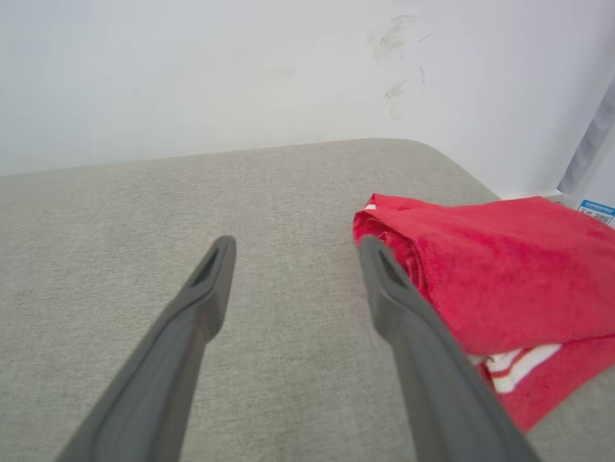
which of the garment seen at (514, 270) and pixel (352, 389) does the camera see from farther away The garment seen at (514, 270)
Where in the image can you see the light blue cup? Not in view
